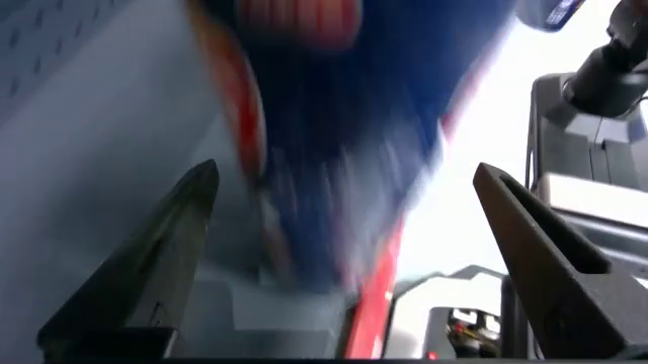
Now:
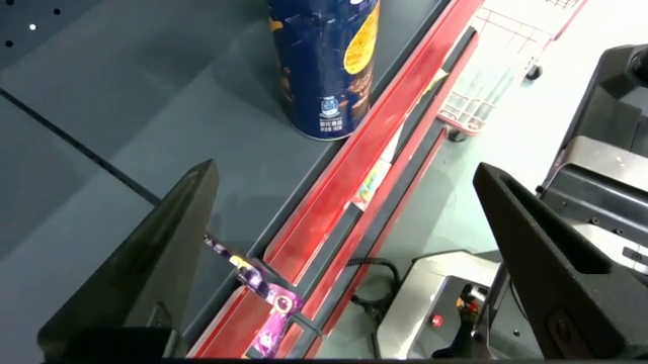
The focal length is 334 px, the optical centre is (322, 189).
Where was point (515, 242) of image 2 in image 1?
on the gripper
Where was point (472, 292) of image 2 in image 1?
[454, 314]
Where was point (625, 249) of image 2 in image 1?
hidden
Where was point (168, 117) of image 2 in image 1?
hidden
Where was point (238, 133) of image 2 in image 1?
[221, 318]
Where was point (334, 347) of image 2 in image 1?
out of view
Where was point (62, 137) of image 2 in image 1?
out of view
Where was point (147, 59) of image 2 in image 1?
[63, 229]
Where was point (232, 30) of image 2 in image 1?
[174, 163]
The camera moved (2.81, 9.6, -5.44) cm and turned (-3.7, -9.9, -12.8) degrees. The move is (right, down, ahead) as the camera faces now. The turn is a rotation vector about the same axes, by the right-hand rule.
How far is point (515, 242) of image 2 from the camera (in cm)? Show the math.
Same point in image 1: it moves with the camera, so can't triangulate
Depth ≈ 10.4 cm
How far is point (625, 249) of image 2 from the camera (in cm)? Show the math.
Same point in image 1: hidden, so can't triangulate
Depth ≈ 37.3 cm
